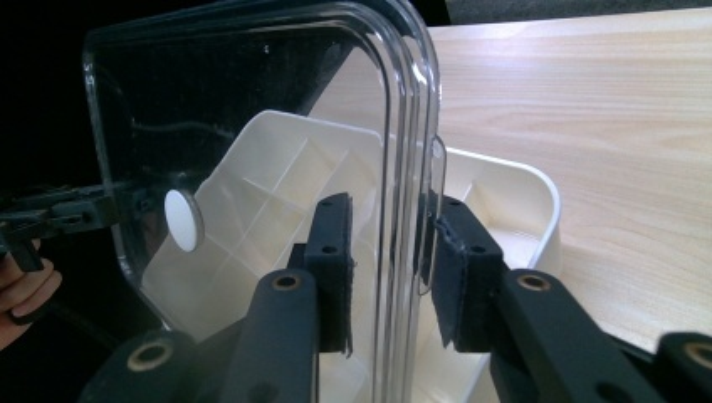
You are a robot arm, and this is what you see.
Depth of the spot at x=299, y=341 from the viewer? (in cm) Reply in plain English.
The range from the camera to the spot at x=299, y=341 is 5.5 centimetres.
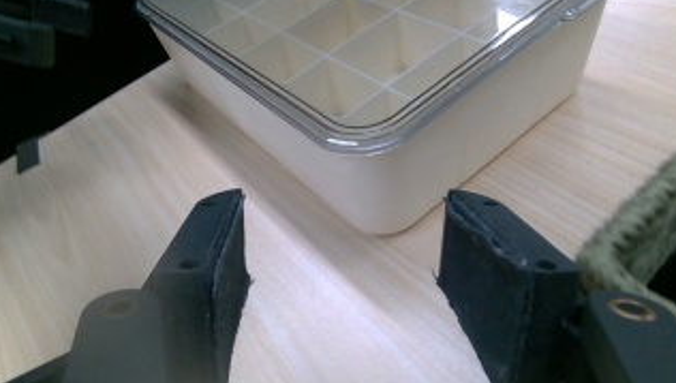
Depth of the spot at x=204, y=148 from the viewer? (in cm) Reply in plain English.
The range from the camera to the spot at x=204, y=148 is 34.8 centimetres.
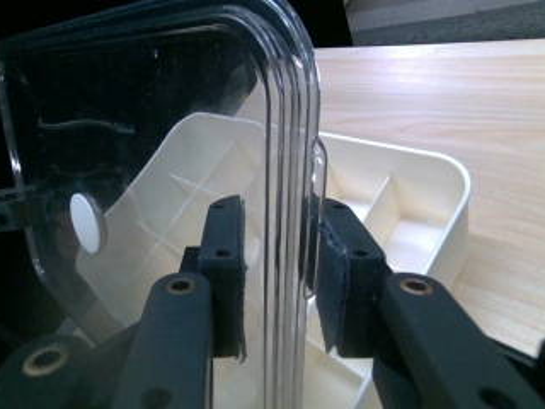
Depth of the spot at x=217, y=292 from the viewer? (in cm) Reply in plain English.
The range from the camera to the spot at x=217, y=292 is 7.5 centimetres.
